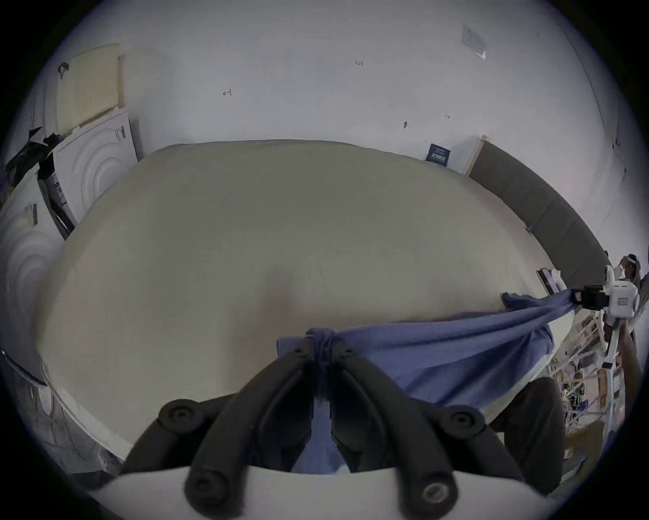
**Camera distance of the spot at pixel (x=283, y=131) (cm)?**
84.5 centimeters

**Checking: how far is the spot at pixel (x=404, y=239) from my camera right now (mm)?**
400 millimeters

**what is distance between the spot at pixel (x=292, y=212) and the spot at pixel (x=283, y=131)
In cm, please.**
74.0 centimeters

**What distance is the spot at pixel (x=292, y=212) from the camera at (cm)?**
40.2 centimeters

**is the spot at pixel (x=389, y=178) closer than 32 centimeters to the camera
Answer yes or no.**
No

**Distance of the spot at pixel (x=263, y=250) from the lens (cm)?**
32.0 centimeters

